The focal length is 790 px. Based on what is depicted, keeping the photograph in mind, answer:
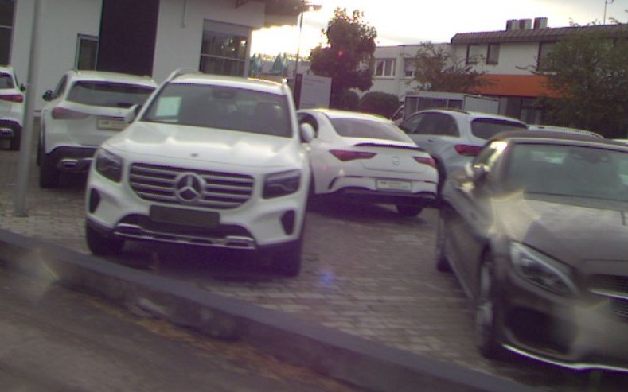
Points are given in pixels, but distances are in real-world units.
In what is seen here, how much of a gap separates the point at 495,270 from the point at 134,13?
43.7ft

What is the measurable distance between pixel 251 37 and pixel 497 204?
26.1m

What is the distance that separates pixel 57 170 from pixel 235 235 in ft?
17.2

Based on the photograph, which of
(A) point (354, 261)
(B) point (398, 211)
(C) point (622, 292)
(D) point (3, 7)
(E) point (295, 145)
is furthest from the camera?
(D) point (3, 7)

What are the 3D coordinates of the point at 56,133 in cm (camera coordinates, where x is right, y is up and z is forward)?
(-335, 78, 1021)

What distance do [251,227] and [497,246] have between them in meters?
2.01

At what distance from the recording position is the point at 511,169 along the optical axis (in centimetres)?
594

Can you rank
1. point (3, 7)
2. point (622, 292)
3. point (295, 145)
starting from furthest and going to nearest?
1. point (3, 7)
2. point (295, 145)
3. point (622, 292)

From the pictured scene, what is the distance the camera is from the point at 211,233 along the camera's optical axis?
20.0 feet

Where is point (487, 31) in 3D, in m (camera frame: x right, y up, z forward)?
(11.31, 10.35, 50.40)

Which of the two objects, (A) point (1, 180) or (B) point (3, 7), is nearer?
(A) point (1, 180)

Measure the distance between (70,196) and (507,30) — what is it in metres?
42.6

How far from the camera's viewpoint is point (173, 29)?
29.0 m

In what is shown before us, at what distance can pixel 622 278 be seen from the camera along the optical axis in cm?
430

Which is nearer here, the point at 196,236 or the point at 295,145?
the point at 196,236

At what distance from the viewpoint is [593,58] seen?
35566mm

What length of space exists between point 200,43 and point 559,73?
55.0 feet

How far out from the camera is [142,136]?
644 centimetres

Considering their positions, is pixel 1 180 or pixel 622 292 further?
pixel 1 180

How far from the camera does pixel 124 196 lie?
6067 mm

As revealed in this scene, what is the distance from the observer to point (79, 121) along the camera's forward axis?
10.2 metres

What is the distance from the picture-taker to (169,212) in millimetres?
5922

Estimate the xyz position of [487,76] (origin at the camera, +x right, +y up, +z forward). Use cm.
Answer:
(1077, 712, 4827)
